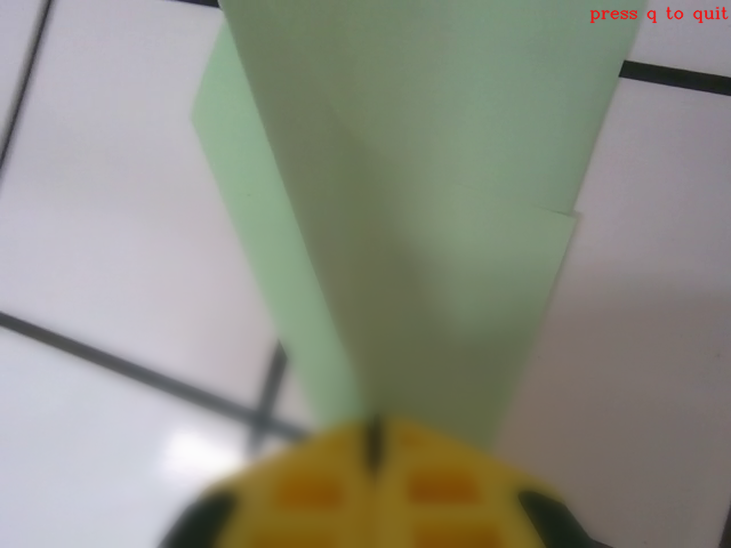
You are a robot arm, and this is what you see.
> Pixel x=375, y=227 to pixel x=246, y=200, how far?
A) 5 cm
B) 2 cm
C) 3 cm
C
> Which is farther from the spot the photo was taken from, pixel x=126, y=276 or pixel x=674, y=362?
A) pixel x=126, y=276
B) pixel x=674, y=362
A
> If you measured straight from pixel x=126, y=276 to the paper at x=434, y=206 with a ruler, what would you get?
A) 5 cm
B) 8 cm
B
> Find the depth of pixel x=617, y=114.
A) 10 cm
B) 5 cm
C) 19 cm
A
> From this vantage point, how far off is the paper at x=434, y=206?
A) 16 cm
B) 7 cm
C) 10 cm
C
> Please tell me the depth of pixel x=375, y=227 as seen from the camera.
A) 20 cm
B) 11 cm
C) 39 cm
B
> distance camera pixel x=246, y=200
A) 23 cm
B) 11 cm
B
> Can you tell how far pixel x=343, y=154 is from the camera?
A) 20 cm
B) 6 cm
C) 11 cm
C
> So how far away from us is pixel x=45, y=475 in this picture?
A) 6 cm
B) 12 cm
B
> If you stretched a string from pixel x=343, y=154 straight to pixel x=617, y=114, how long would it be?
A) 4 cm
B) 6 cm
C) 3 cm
B
